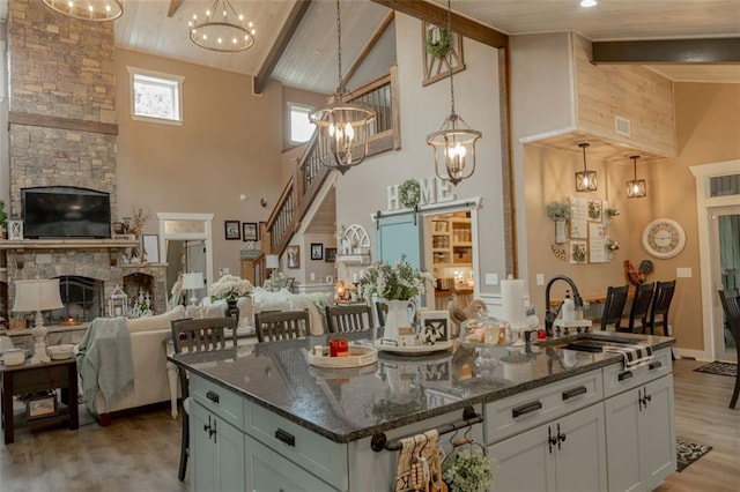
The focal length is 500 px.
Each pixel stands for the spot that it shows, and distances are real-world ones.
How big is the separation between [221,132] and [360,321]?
8.32m

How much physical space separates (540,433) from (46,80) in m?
9.83

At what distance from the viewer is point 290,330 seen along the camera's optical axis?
3.77 meters

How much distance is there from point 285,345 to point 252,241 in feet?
27.8

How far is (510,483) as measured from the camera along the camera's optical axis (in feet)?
7.06

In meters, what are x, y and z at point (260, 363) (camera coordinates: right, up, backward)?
(-0.59, -0.63, -2.70)

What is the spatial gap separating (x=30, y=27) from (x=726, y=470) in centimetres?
1115

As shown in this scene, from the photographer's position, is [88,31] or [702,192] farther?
[88,31]

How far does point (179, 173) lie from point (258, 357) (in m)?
8.77

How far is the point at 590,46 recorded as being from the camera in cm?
561

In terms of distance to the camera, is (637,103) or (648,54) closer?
(648,54)

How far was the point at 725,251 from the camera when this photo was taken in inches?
268

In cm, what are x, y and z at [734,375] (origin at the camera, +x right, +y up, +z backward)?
(427, -152, -586)

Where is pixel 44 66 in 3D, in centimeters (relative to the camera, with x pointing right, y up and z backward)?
(-566, 313, -870)

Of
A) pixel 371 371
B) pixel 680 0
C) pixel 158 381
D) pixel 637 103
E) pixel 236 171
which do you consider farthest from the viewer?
pixel 236 171

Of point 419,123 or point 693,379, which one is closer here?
point 693,379

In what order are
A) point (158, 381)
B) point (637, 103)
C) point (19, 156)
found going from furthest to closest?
point (19, 156), point (637, 103), point (158, 381)

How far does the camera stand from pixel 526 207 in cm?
592

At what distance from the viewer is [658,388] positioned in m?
3.08

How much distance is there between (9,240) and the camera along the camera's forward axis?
816 centimetres

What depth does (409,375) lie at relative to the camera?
232 cm

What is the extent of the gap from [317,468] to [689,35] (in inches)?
219

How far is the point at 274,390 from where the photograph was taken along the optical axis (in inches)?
83.4
